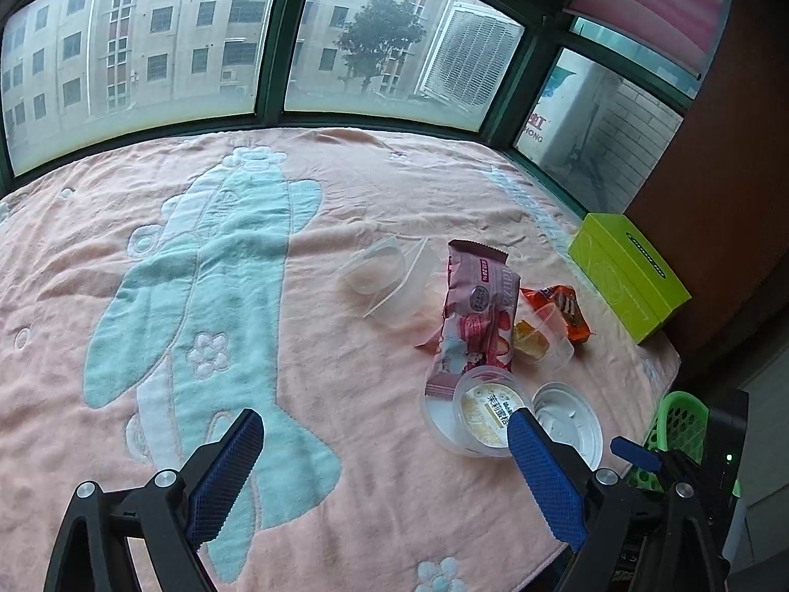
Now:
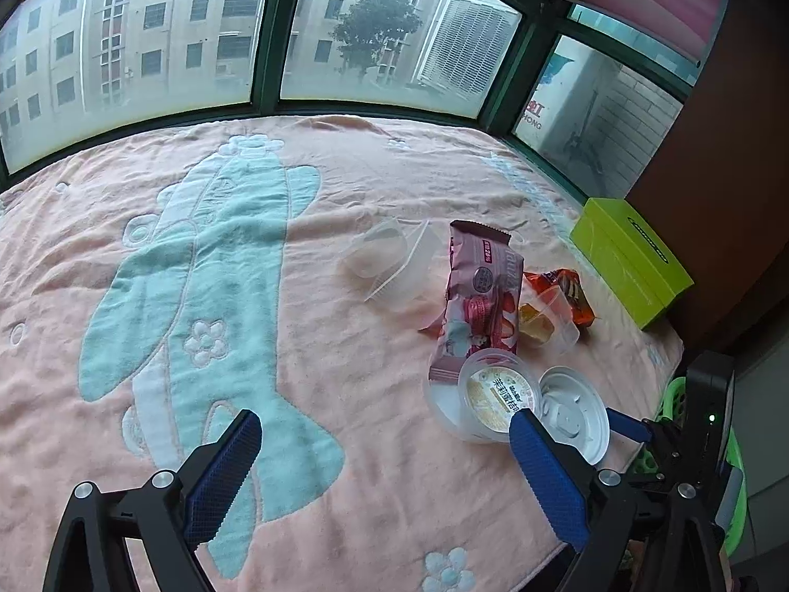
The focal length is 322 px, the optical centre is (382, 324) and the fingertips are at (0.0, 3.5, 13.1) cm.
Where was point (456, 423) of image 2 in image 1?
[450, 437]
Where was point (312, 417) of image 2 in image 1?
[310, 429]
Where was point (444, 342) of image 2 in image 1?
[440, 360]
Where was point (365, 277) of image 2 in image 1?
[365, 294]
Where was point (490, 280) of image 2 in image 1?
[487, 299]
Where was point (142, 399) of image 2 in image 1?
[146, 408]
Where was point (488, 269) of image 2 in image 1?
[485, 288]
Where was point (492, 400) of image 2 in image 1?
[486, 415]
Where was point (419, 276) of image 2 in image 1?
[417, 292]
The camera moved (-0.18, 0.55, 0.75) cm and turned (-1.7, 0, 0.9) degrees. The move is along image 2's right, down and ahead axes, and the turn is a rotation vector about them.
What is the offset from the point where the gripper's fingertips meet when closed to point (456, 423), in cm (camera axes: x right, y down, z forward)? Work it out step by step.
Match in image 1: (450, 437)
Lens distortion: small
Corrected for the turn = (450, 437) rotated by (1.7, 0, -0.9) degrees = (451, 425)
Parallax in x = 451 - 456 = -5 px, too small to triangulate
Depth by eye ≈ 22.5 cm
Right of the camera ≈ 5.4 cm
Down from the camera ≈ 7.3 cm
Offset = (right, down, depth) - fingertips = (5.4, 7.3, 22.5) - (0.0, 3.5, 13.1) = (5.4, 3.8, 9.4) cm
Between the fingers? no
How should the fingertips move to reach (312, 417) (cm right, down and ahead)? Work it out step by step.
Match in image 1: (310, 429)
Lens distortion: small
Corrected for the turn = (310, 429) rotated by (1.7, 0, -0.9) degrees = (312, 420)
Parallax in y = 420 - 417 = 3 px, too small to triangulate
Depth by eye ≈ 20.3 cm
Right of the camera ≈ -4.7 cm
Down from the camera ≈ 6.1 cm
Offset = (right, down, depth) - fingertips = (-4.7, 6.1, 20.3) - (0.0, 3.5, 13.1) = (-4.7, 2.6, 7.2) cm
Between the fingers? no
